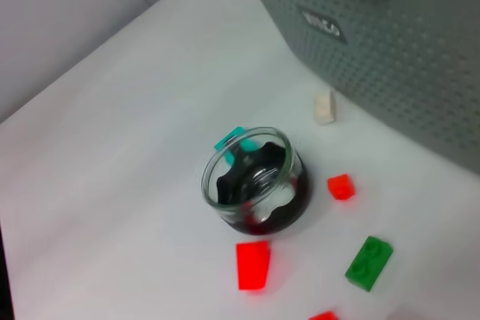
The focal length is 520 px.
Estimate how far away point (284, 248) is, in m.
0.382
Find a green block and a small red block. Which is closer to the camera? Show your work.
Green block: pixel (369, 263), depth: about 33.6 cm
Small red block: pixel (340, 185), depth: about 37.9 cm
Comparison: 33.6 < 37.9
Answer: green block
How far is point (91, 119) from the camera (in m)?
0.635
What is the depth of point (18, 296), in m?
0.486
